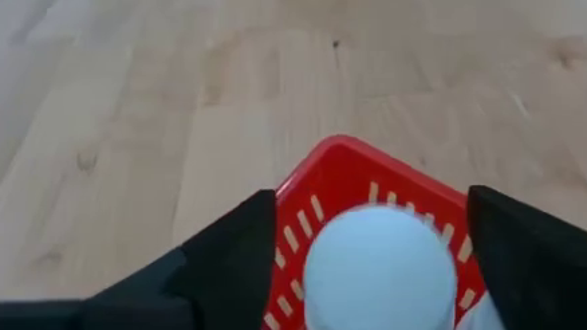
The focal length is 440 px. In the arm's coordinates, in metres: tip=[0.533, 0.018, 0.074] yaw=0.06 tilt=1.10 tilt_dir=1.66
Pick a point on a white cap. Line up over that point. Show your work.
White cap: at (381, 274)
Where the gripper would land: (369, 207)
Error right in the image ~ 0.001 m
Error up in the image ~ -0.019 m
Image right, in the arm's axes = (cos(yaw), sin(yaw)) = (cos(0.06), sin(0.06)) = (0.998, 0.060)
Image up, in the arm's axes = (-sin(yaw), cos(yaw)) = (-0.060, 0.998)
Move = error right * image right + error up * image up = 0.001 * (0.998, 0.060) + (-0.019) * (-0.060, 0.998) = (0.002, -0.019) m
Target = tip + move = (0.533, 0.018) + (0.002, -0.019) = (0.535, -0.001) m
Length of the move = sqrt(0.002**2 + (-0.019)**2) = 0.019 m
Lined up to begin with (within 0.02 m)? 0.019 < 0.02, so yes
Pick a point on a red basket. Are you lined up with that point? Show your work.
Red basket: at (347, 175)
Where the gripper would land: (369, 207)
Error right in the image ~ -0.006 m
Error up in the image ~ 0.029 m
Image right, in the arm's axes = (cos(yaw), sin(yaw)) = (cos(0.06), sin(0.06)) = (0.998, 0.060)
Image up, in the arm's axes = (-sin(yaw), cos(yaw)) = (-0.060, 0.998)
Move = error right * image right + error up * image up = -0.006 * (0.998, 0.060) + 0.029 * (-0.060, 0.998) = (-0.008, 0.029) m
Target = tip + move = (0.533, 0.018) + (-0.008, 0.029) = (0.525, 0.047) m
Length of the move = sqrt((-0.008)**2 + 0.029**2) = 0.030 m
Lined up (within 0.02 m)? 0.030 >= 0.02, so no
